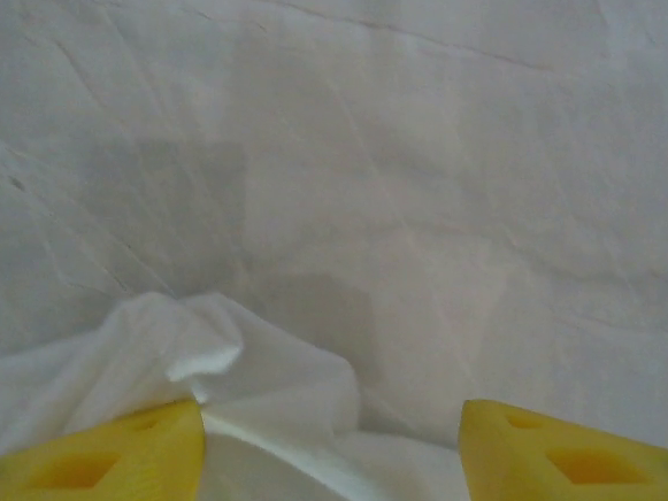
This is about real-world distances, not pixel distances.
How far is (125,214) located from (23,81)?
0.096ft

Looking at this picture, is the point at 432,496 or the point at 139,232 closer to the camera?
the point at 139,232

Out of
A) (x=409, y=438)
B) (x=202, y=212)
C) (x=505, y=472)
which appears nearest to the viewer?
(x=505, y=472)

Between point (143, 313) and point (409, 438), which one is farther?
point (409, 438)

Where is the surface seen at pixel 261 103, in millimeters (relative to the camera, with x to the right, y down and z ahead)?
(-15, -31, 95)

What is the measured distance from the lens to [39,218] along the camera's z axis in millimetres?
84

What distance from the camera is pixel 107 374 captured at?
87 mm

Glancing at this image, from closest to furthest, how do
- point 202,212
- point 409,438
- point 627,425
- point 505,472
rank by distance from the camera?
1. point 505,472
2. point 202,212
3. point 409,438
4. point 627,425

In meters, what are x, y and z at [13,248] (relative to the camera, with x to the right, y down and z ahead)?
(-0.060, 0.000, 0.083)

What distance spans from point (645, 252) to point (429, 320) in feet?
0.25

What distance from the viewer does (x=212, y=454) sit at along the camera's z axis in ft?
0.33

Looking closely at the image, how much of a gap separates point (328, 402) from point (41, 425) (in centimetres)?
5.9

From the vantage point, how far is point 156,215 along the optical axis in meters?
0.09

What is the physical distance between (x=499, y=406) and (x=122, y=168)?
0.282 ft

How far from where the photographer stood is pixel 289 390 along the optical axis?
0.337 feet

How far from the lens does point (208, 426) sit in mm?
97

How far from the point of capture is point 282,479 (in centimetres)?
10.6

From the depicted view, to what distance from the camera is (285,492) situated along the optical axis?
107mm

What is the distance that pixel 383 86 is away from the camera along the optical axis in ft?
0.34

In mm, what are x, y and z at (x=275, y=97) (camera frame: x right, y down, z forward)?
(-12, -33, 96)

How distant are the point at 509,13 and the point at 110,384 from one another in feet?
0.41

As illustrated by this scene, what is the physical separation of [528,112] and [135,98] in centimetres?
9.4

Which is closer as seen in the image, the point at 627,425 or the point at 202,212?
the point at 202,212
